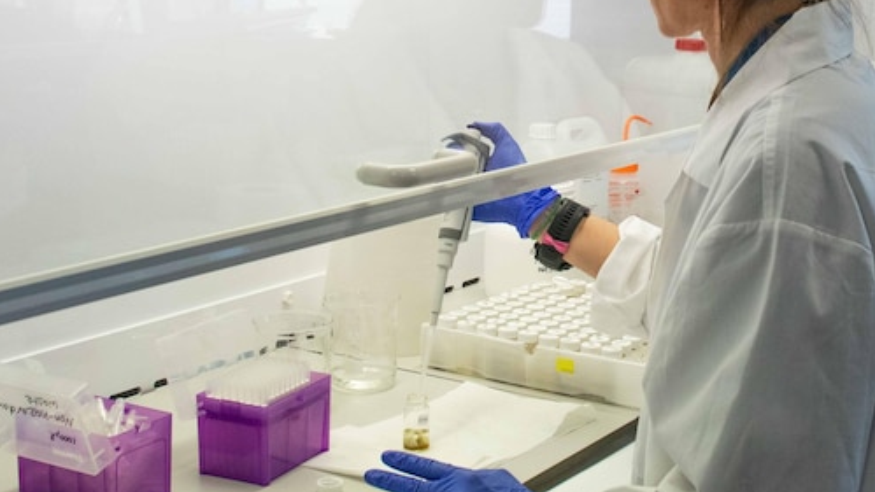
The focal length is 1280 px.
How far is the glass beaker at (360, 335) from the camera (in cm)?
172.8
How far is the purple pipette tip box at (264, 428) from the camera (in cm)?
137.9
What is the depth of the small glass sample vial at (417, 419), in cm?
152.1
